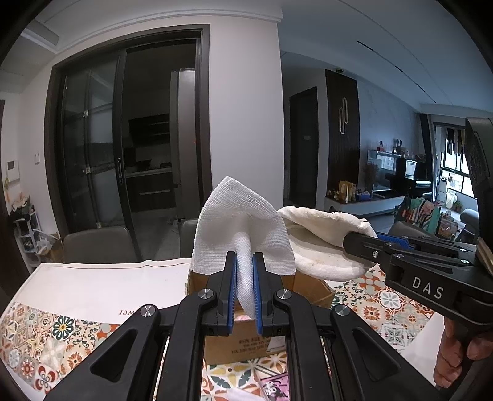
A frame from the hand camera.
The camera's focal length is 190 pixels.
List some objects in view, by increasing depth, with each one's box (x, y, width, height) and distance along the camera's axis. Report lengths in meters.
brown cardboard box: [187, 271, 148, 94]; 0.249 m
dark gray chair: [63, 227, 76, 37]; 0.598 m
dark gray chair: [180, 219, 18, 39]; 0.679 m
gray refrigerator: [169, 68, 32, 151]; 1.472 m

